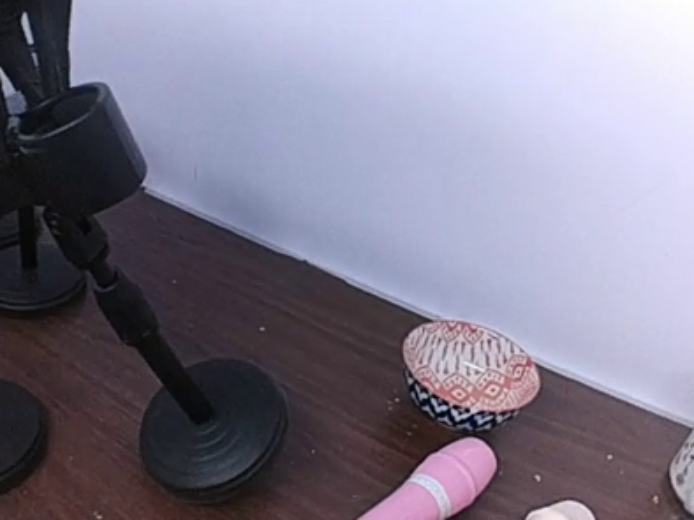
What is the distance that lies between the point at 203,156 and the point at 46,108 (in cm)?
52.6

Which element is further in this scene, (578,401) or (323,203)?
(323,203)

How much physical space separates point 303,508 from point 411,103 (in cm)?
40.1

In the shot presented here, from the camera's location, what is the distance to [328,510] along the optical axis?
0.387m

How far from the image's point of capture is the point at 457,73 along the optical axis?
561 millimetres

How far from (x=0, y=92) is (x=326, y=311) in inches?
17.00

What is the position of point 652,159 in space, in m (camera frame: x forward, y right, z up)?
(0.502, 0.283, 0.095)

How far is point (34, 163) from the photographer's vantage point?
20.8cm

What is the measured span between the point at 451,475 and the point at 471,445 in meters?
0.035

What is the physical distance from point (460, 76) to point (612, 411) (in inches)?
14.37

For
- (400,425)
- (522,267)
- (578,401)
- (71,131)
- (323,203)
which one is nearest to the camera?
(71,131)

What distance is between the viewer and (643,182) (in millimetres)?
513

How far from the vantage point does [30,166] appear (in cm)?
20.9

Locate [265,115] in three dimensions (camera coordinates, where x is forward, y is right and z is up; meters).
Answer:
(0.678, -0.096, 0.167)

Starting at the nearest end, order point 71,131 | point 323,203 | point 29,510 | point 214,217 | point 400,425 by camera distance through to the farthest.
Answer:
point 71,131 < point 29,510 < point 400,425 < point 323,203 < point 214,217

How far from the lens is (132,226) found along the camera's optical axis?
2.206ft

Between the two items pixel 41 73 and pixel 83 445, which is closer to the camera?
pixel 41 73

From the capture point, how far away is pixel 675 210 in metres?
0.506

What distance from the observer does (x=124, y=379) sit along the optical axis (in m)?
0.455

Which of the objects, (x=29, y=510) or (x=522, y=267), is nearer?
(x=29, y=510)

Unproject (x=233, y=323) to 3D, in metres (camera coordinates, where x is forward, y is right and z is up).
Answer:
(0.553, -0.107, -0.059)

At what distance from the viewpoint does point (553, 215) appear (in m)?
0.566

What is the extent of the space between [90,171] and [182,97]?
55.0 cm
